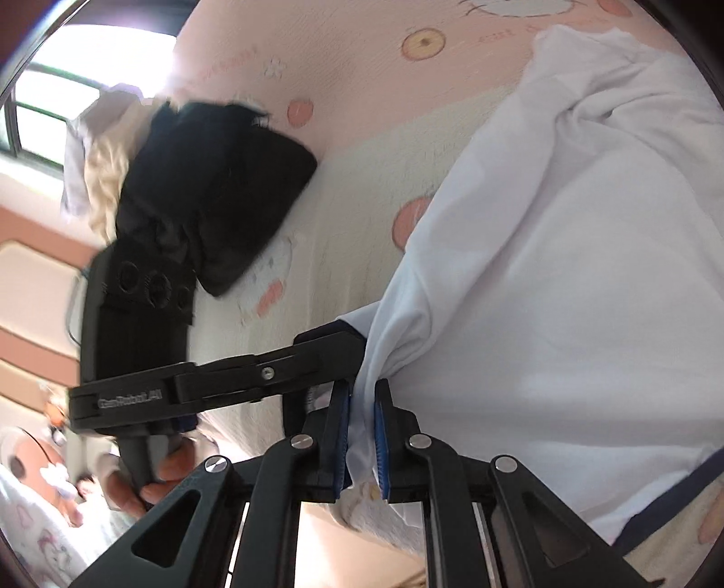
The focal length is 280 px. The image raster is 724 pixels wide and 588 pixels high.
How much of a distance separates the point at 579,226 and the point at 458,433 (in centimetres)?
12.2

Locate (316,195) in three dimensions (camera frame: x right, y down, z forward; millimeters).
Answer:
(-49, -135, 305)

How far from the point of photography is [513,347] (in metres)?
0.119

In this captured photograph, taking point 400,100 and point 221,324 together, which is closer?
point 400,100

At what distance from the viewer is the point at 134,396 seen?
0.069 meters

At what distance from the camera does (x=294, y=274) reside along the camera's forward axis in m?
0.276

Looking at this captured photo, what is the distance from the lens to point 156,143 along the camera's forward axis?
7.56 inches

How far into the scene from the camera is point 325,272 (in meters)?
0.242

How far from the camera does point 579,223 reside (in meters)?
0.101

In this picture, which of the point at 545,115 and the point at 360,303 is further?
the point at 360,303

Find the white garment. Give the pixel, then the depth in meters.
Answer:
(566,272), 0.105 meters

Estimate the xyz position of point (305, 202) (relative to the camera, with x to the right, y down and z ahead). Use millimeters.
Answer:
(-66, -132, 318)

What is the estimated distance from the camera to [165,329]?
0.340ft

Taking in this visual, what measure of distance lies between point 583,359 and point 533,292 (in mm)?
41

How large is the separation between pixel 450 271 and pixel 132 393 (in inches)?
5.60

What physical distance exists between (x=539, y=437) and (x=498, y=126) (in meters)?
0.167

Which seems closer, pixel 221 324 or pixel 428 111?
pixel 428 111

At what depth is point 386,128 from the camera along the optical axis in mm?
259
